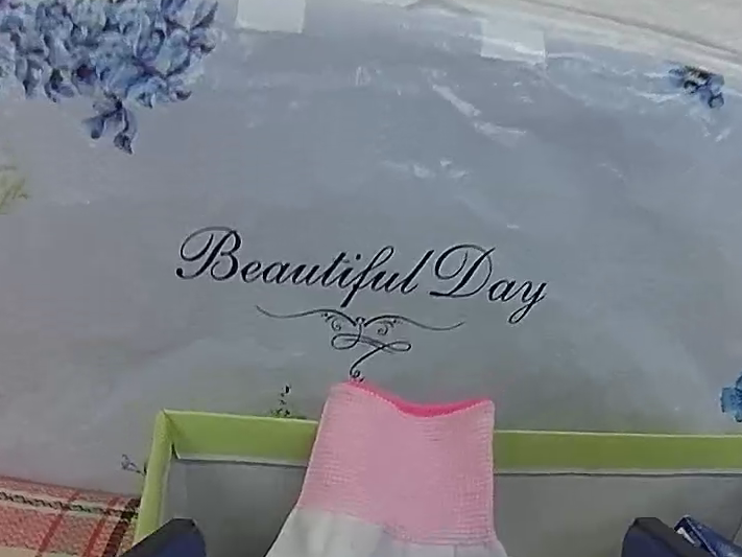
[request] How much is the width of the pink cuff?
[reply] The real width of the pink cuff is roughly 6.5 cm.
